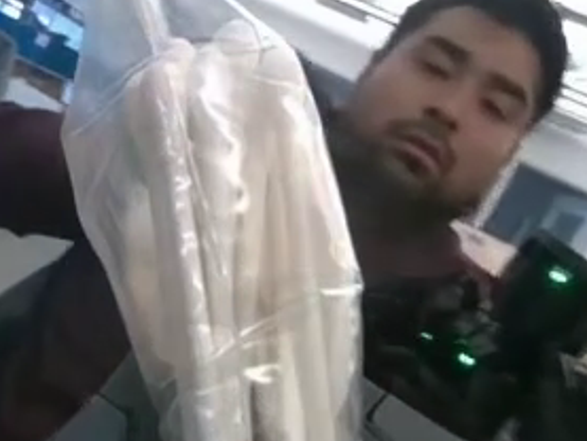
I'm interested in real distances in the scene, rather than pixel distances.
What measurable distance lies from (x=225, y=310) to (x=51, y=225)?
521 mm

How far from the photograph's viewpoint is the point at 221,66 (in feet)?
0.273

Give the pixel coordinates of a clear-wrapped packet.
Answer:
[221,257]

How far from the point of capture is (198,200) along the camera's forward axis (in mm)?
77

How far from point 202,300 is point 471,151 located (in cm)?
55.4

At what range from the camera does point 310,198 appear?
3.16 inches

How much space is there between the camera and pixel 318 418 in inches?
2.77

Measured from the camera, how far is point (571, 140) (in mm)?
4664

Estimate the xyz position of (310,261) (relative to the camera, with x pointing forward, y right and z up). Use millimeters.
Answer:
(78, 2, -5)

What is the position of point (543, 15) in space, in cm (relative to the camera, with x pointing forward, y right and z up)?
(60.6, 19.9, 16.7)

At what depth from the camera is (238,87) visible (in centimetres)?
8.3

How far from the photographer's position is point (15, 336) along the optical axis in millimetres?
673

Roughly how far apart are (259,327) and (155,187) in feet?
0.065

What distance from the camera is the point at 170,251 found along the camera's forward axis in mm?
75
